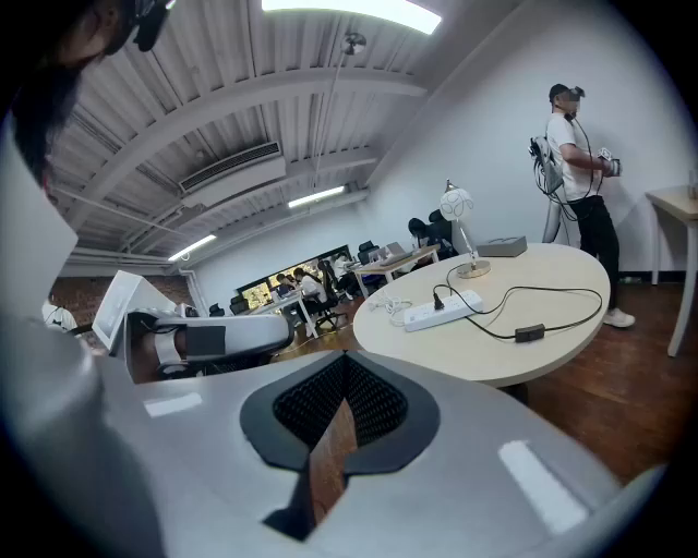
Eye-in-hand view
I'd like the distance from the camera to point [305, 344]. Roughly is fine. 2.5 m
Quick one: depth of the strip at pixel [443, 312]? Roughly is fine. 0.4 m
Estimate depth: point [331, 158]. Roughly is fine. 2.7 m
